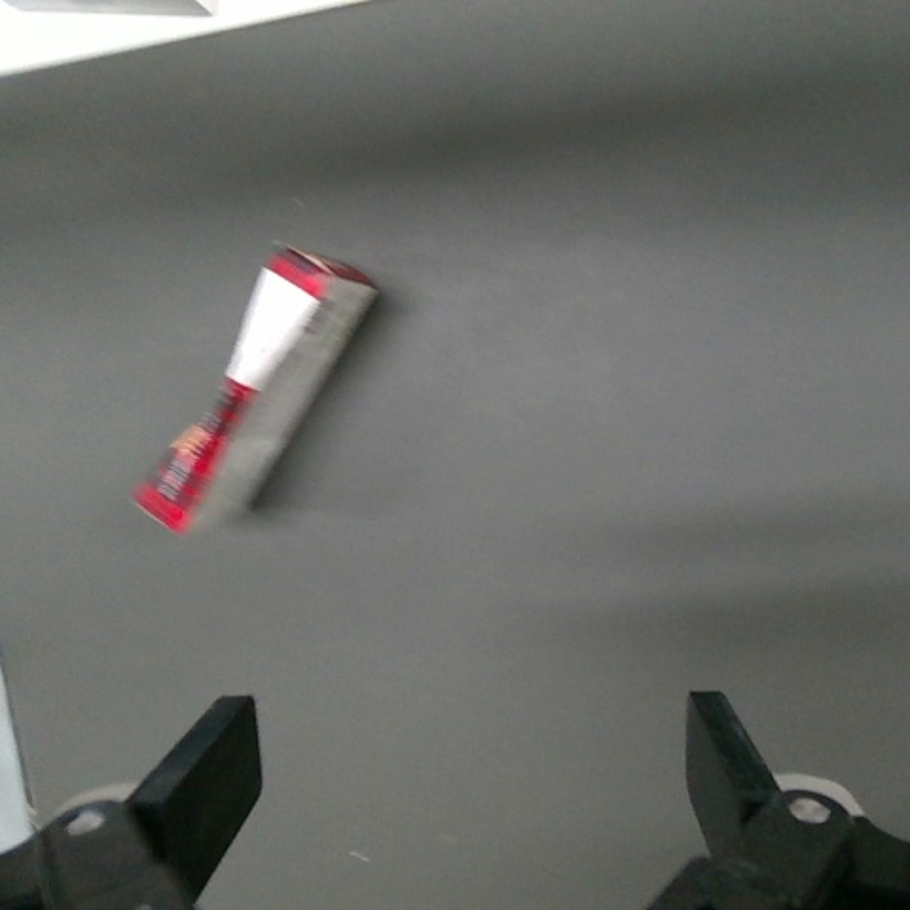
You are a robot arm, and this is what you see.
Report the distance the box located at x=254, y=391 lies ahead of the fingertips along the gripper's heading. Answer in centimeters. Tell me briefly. About 34.1 cm.
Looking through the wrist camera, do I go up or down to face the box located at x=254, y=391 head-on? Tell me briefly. Up, as the camera sees it.
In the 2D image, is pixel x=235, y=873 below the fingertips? Yes.
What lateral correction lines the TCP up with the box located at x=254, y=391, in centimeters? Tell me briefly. From here, 16.4 cm left.
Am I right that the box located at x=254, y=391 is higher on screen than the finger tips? Yes.
